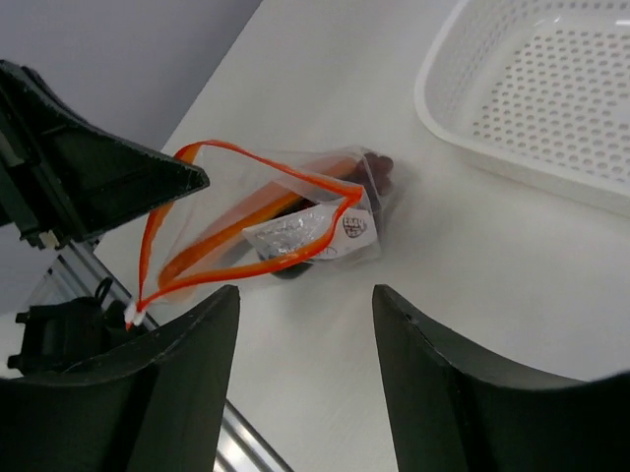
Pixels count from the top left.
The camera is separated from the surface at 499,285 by 13.7 inches.
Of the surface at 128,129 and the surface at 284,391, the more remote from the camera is the surface at 128,129.
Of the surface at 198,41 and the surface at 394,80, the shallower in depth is the surface at 394,80.
